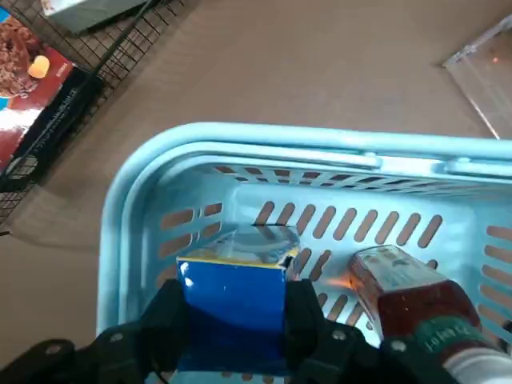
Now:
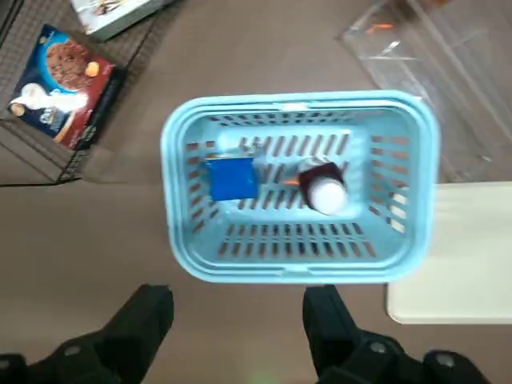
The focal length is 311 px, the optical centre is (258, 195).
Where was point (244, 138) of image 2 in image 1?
[270, 204]
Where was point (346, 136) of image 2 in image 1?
[438, 219]
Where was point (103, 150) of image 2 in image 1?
[49, 194]
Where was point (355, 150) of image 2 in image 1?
[452, 243]
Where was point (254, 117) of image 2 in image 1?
[303, 174]
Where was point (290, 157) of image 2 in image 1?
[342, 241]
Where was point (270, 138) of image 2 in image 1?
[312, 208]
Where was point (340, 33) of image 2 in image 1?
[444, 58]
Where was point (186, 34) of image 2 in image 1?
[199, 36]
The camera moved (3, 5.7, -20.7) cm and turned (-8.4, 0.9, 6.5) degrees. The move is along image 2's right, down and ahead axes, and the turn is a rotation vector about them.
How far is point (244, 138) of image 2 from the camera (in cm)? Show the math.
Match in image 1: (270, 204)
Lens distortion: small
With the camera's turn undone = (270, 204) rotated by (8.4, -0.9, -6.5) degrees = (264, 157)
Parallax in x = 264 − 244 = 20 px
Pixels from centre = 264 − 258 = 6 px
Depth = (focal length × move right − pixels from centre × move ahead) ÷ parallax = (311 × 3 − 6 × (-20.7)) ÷ 20 = (933 − (-124.2)) ÷ 20 = 1057.2 ÷ 20 = 52.9 cm
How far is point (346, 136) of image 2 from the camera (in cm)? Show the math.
Match in image 1: (438, 219)
Lens distortion: small
With the camera's turn undone = (438, 219) rotated by (8.4, -0.9, -6.5) degrees = (431, 153)
Parallax in x = 431 − 346 = 85 px
Pixels from centre = 431 − 258 = 173 px
Depth = (focal length × move right − pixels from centre × move ahead) ÷ parallax = (311 × 3 − 173 × (-20.7)) ÷ 85 = (933 − (-3581.1)) ÷ 85 = 4514.1 ÷ 85 = 53.1 cm
